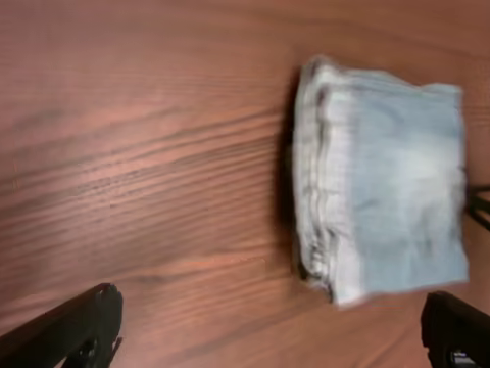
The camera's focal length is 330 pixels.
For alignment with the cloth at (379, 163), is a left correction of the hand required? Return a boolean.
false
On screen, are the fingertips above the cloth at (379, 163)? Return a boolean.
False.
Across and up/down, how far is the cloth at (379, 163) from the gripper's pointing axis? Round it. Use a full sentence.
The alignment correction needed for the cloth at (379, 163) in the gripper's frame is 11 cm right and 6 cm down.
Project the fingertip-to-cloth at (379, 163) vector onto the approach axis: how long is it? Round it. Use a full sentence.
Measured along the approach axis, the fingertips are short of the cloth at (379, 163) by 25 cm.
